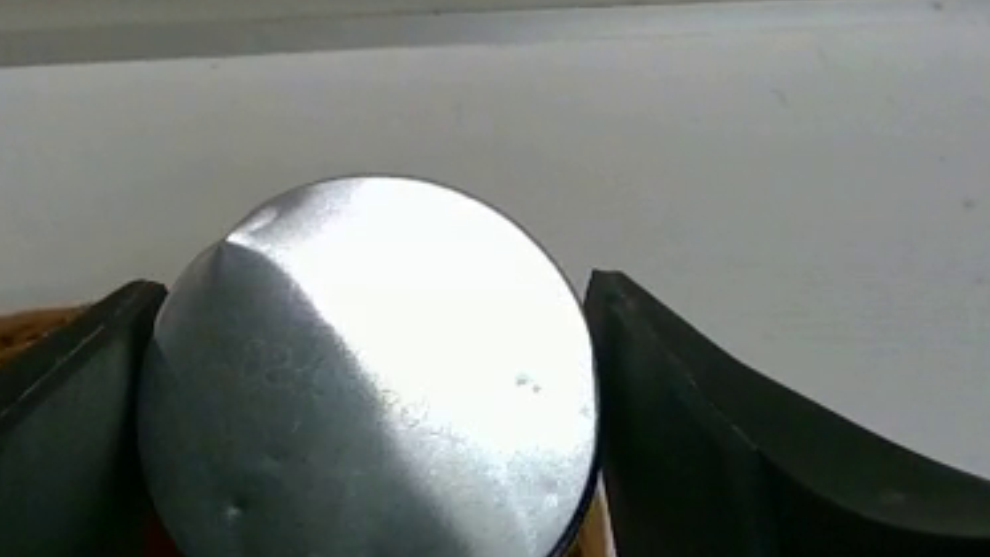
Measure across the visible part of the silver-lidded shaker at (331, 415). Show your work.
Physical size ≈ 5.5 cm
Edges: (139, 415), (595, 415)
Size in pixels = 595 − 139 = 456 px
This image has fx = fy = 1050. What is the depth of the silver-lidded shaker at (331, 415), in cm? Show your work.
Depth = focal length × physical size ÷ size in pixels = 1050 × 5.5 ÷ 456 = 12.7 cm
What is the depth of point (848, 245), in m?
0.398
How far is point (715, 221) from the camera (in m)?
0.410
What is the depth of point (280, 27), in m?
0.495
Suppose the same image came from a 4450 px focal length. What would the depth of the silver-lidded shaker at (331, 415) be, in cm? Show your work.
Depth = focal length × physical size ÷ size in pixels = 4450 × 5.5 ÷ 456 = 53.7 cm
